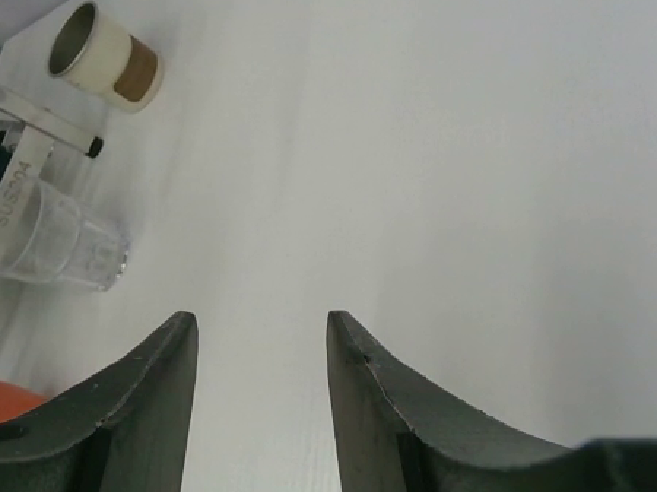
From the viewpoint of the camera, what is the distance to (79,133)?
552 millimetres

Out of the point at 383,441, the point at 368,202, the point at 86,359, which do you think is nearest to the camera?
the point at 383,441

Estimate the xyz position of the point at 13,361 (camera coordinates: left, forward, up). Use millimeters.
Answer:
(308, 532, -113)

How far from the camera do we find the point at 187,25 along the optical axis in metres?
0.545

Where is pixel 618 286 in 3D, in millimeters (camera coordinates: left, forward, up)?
(-125, 258, -18)

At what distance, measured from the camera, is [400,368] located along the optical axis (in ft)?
0.348

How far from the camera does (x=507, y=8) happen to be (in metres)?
0.339

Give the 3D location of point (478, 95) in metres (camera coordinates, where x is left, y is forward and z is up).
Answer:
(-0.084, 0.330, 0.085)

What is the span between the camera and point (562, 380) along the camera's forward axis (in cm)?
25.8

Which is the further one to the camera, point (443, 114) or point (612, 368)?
point (443, 114)

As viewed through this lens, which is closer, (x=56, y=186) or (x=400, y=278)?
(x=400, y=278)

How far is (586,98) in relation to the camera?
29.5cm

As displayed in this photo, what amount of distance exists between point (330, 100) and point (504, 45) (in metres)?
0.118

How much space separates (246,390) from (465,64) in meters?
0.237

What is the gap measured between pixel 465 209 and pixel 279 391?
15.0cm

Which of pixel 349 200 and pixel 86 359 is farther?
pixel 86 359

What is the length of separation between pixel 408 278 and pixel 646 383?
120 millimetres

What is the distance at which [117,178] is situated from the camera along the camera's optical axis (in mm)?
526

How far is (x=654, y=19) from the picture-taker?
288 millimetres

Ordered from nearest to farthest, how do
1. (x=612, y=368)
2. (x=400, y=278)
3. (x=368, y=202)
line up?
(x=612, y=368), (x=400, y=278), (x=368, y=202)

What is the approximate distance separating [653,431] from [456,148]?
167 mm

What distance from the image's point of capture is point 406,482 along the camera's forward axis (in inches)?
2.62

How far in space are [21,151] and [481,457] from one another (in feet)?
1.776
